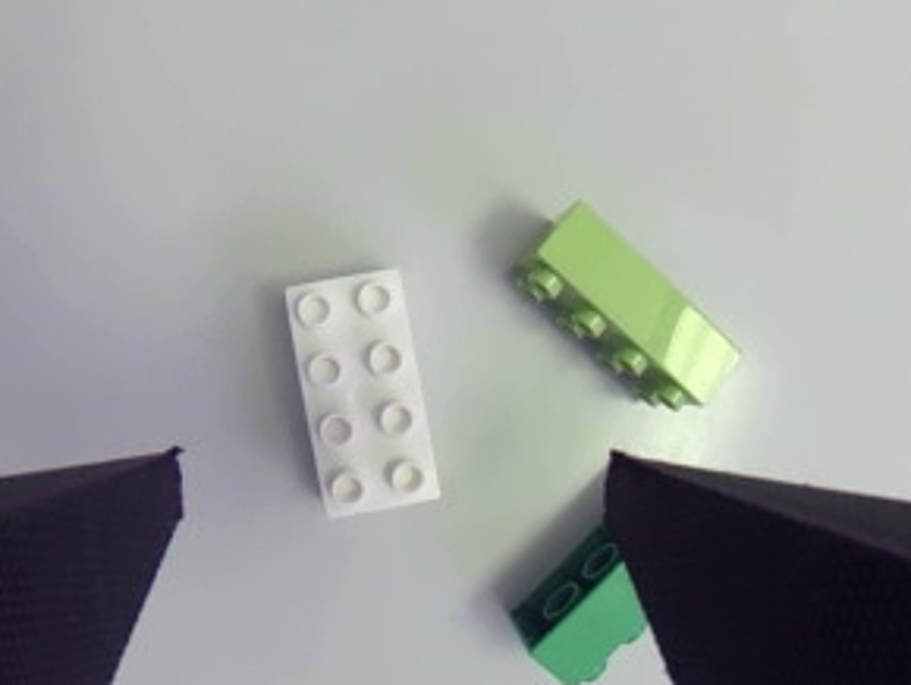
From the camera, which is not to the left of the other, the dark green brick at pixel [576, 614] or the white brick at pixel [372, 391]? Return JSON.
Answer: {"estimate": "the dark green brick"}
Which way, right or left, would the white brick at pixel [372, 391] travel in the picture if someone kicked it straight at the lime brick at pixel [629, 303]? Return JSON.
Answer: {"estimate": "right"}
